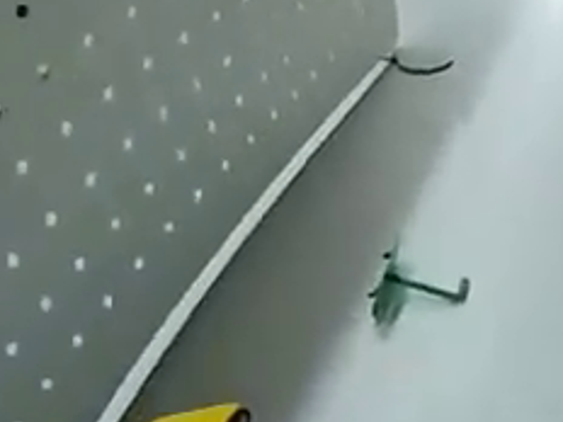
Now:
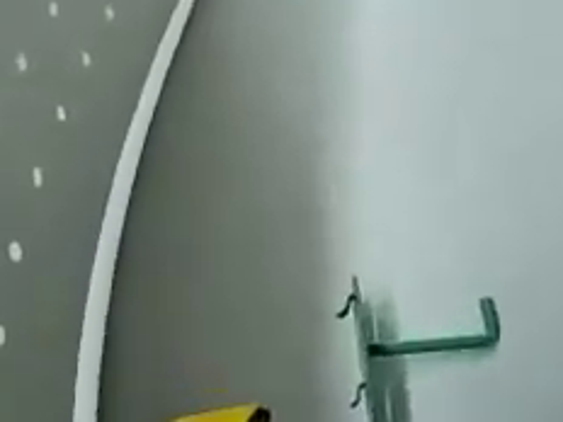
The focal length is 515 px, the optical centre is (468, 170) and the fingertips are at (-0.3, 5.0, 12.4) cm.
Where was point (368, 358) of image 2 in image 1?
[386, 280]
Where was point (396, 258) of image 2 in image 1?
[427, 246]
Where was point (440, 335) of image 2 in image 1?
[432, 285]
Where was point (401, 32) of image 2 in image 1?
[487, 141]
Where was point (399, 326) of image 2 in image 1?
[413, 277]
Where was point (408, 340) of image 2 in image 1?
[414, 281]
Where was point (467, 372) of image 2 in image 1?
[440, 310]
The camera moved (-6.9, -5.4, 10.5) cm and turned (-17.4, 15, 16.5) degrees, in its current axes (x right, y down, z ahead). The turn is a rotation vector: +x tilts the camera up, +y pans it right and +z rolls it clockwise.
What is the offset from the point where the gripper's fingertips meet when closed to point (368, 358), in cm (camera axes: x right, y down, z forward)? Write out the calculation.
Same point in image 1: (386, 280)
Lens distortion: noticeable, but triangulation still works here
Corrected for the turn = (386, 280) rotated by (17.4, -15, -16.5) degrees = (258, 165)
Parallax in y = 165 - 358 = -193 px
Pixels from centre = 165 - 170 = -5 px
Depth = (focal length · move down - pixels from centre · move ahead) / parallax = (515 · (-5.4) - (-5) · 10.5) / (-193) = (-2781 - (-52.5)) / (-193) = -2728.5 / (-193) = 14.1 cm
Right of the camera ≈ -2.9 cm
Down from the camera ≈ 5.5 cm
Offset = (right, down, depth) - fingertips = (-2.9, 5.5, 14.1) - (-0.3, 5.0, 12.4) = (-2.6, 0.5, 1.7) cm
Would the fingertips close on that exact spot? no
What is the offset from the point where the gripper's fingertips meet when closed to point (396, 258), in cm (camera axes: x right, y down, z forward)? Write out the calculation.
Same point in image 1: (427, 246)
Lens distortion: small
Corrected for the turn = (427, 246) rotated by (17.4, -15, -16.5) degrees = (288, 119)
Parallax in y = 119 - 258 = -139 px
Pixels from centre = 119 - 170 = -51 px
Depth = (focal length · move down - pixels from centre · move ahead) / parallax = (515 · (-5.4) - (-51) · 10.5) / (-139) = (-2781 - (-535.5)) / (-139) = -2245.5 / (-139) = 16.2 cm
Right of the camera = (x - centre x) · depth / focal length = (396 - 468) · 16.2 / 515 = -2.3 cm
Down from the camera = (y - centre y) · depth / focal length = (258 - 170) · 16.2 / 515 = 2.8 cm
Offset = (right, down, depth) - fingertips = (-2.3, 2.8, 16.2) - (-0.3, 5.0, 12.4) = (-2.0, -2.2, 3.8) cm
Would the fingertips close on that exact spot? no
